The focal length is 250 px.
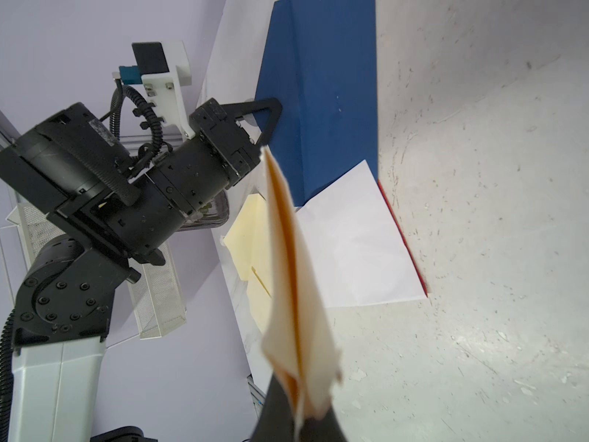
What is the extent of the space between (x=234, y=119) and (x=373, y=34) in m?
0.144

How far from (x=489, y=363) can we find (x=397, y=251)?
0.323ft

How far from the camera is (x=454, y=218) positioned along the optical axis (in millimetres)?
183

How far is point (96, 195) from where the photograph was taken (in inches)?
7.45

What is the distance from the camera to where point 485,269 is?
0.174m

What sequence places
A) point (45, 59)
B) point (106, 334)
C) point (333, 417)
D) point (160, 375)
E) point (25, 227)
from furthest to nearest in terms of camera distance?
1. point (160, 375)
2. point (25, 227)
3. point (45, 59)
4. point (106, 334)
5. point (333, 417)

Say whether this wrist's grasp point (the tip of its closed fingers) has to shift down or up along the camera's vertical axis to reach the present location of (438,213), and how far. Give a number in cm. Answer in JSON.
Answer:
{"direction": "up", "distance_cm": 5.4}

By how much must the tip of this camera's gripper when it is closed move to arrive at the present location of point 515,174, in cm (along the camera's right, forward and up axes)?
(13.3, 5.3, 7.5)

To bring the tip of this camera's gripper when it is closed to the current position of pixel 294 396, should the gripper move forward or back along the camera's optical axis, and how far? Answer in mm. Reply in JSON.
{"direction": "back", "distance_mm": 25}

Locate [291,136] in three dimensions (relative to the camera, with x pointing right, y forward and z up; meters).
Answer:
(-0.003, 0.299, 0.096)

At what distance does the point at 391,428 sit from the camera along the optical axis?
0.290 metres

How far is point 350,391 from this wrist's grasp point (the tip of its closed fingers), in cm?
30.3

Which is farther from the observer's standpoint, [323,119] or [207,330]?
[207,330]

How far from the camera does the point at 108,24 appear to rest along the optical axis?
380mm

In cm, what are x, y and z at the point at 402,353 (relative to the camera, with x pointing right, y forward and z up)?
(10.9, 25.2, -12.4)

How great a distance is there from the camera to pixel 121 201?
0.208 m

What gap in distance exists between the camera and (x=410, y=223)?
213 millimetres

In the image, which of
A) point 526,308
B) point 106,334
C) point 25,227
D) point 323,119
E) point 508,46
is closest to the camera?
point 508,46

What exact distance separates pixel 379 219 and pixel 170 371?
0.731 meters

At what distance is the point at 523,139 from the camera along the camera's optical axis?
0.142m

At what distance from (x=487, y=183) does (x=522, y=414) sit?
15.4 cm

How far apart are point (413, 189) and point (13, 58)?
2.025ft

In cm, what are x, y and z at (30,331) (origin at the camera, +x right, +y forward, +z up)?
(-19.5, 18.5, -7.6)

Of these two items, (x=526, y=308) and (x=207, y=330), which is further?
(x=207, y=330)

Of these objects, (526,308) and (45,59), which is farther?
(45,59)

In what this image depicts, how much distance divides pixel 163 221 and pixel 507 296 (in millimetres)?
270

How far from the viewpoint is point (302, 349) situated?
0.089 meters
